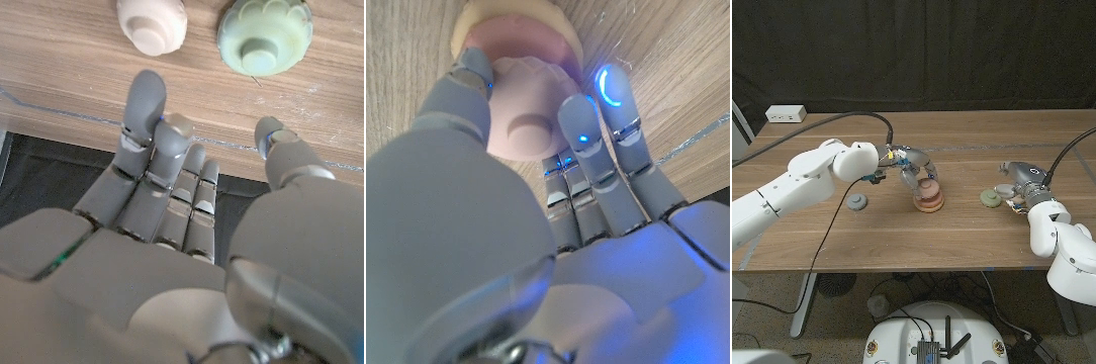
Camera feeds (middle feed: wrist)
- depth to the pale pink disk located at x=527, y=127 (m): 0.130
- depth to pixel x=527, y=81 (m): 0.125
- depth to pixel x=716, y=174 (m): 0.379
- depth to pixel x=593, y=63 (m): 0.188
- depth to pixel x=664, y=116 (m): 0.244
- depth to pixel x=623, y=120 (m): 0.100
